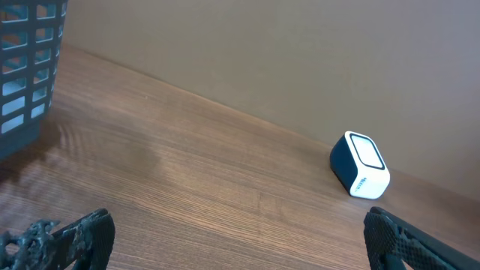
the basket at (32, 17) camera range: 0.212 m
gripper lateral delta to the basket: left by 0.182 m
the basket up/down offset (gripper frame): up by 0.072 m
